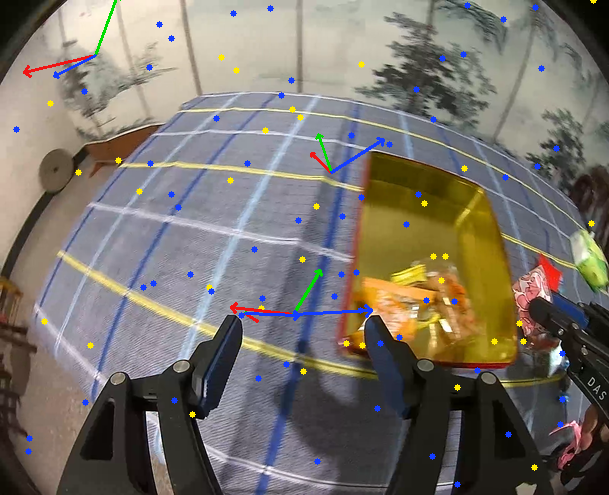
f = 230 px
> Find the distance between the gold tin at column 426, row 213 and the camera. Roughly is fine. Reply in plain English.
Its depth is about 27 cm.
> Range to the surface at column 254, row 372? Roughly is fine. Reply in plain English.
18 cm.
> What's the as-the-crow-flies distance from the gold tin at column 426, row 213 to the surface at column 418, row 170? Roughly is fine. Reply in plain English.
About 6 cm apart.
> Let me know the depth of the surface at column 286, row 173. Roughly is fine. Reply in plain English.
About 31 cm.
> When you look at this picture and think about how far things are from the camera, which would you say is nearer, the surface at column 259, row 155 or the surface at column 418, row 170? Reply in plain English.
The surface at column 418, row 170, by the look of it.
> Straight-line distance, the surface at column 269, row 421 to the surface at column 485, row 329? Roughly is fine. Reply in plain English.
Somewhere around 24 cm.
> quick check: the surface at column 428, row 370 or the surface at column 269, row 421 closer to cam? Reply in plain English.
The surface at column 428, row 370, I think.
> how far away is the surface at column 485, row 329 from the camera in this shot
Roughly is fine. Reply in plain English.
Looks like 19 cm.
